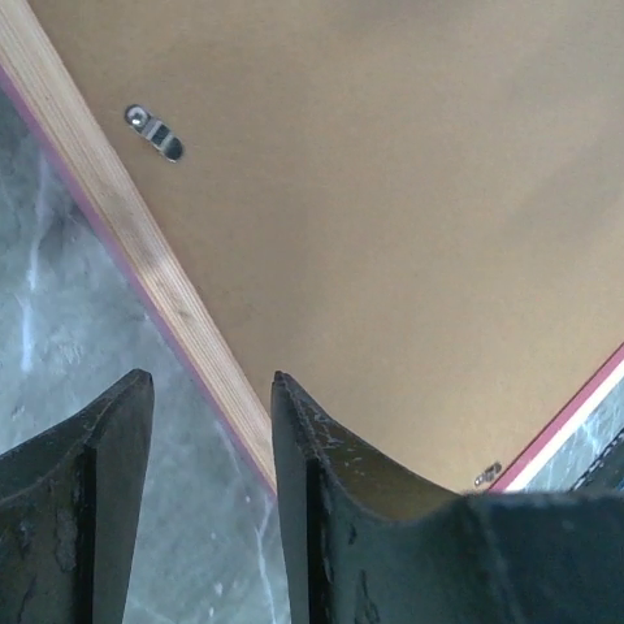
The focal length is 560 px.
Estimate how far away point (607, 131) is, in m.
0.316
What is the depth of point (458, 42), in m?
0.240
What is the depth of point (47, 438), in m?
0.097
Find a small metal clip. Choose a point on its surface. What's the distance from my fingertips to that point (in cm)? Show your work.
Where the fingertips would meet: at (209, 381), depth ~ 14.9 cm
Small metal clip: at (151, 129), depth ~ 18.2 cm
Ahead = object depth - fingertip depth = 18.2 - 14.9 = 3.3 cm
Right of the fingertips ~ -2.0 cm
Down from the fingertips ~ -7.8 cm
Distance = sqrt(ahead**2 + right**2 + down**2) = sqrt(3.3**2 + (-2.0)**2 + (-7.8)**2) = 8.7 cm
